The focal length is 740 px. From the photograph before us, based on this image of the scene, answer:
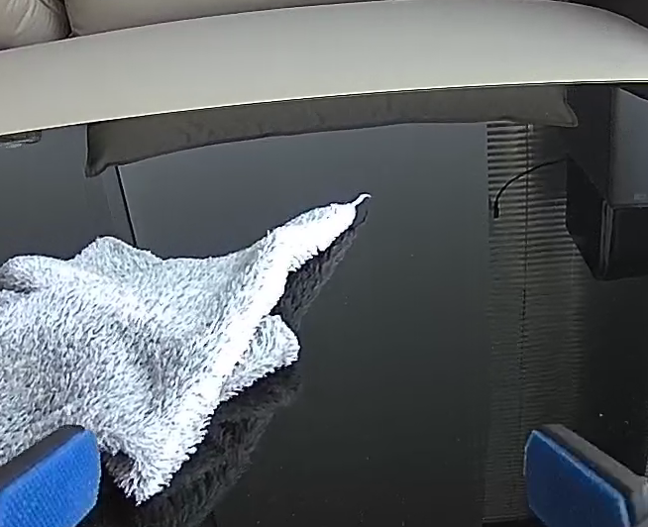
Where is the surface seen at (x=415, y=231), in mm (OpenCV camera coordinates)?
(46, -16, 372)

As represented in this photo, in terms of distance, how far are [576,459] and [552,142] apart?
387 millimetres

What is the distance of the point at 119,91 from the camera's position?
0.816m

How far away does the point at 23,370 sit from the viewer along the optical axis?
0.267 m

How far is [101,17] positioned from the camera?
1.290m

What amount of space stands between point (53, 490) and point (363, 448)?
0.146 m

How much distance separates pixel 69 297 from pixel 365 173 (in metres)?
0.211

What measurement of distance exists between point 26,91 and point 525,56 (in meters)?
0.629

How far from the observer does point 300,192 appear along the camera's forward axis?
43.0cm

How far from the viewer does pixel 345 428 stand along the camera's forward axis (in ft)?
0.817

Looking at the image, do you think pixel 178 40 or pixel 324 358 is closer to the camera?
pixel 324 358

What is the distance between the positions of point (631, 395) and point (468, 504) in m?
0.079

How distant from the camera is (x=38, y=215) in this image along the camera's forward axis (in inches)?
17.62

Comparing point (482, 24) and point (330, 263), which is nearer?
point (330, 263)

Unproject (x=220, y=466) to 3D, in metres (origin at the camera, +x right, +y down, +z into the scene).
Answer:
(-0.034, 0.067, 0.237)

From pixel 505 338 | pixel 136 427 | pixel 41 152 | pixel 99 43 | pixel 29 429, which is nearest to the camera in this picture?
pixel 136 427

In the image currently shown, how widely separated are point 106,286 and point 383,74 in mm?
518

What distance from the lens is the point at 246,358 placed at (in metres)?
0.275

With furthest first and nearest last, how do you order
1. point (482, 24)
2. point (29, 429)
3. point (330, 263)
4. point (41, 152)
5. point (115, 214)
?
1. point (482, 24)
2. point (41, 152)
3. point (115, 214)
4. point (330, 263)
5. point (29, 429)

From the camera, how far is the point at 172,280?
1.124ft

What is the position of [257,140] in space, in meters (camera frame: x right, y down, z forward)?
(-0.048, -0.088, 0.520)

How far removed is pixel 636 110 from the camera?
50.2 cm

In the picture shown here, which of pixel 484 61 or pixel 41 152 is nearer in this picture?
pixel 41 152
